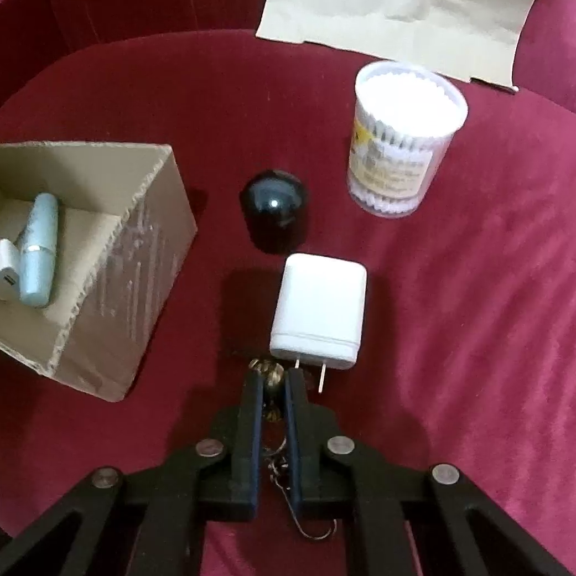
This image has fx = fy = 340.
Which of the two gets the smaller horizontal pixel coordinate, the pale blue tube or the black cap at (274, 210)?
The pale blue tube.
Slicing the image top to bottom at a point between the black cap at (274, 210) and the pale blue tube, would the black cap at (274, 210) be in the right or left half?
Right.
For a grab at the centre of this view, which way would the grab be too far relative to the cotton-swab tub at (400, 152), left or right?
Left.
